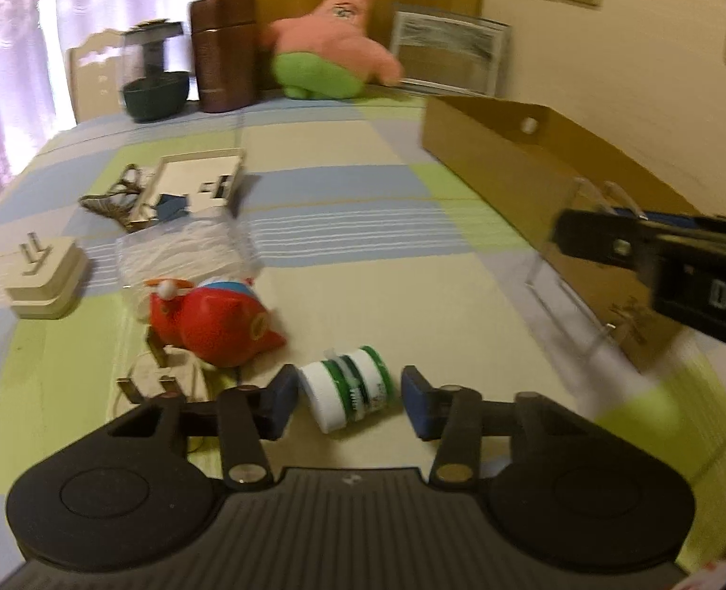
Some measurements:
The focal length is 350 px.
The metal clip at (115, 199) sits 0.26 meters from the camera.
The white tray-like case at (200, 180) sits 0.27 meters from the camera.
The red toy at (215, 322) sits 0.15 meters from the camera.
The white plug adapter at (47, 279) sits 0.16 meters from the camera.
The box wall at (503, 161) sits 0.26 meters from the camera.
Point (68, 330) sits 0.17 meters from the camera.
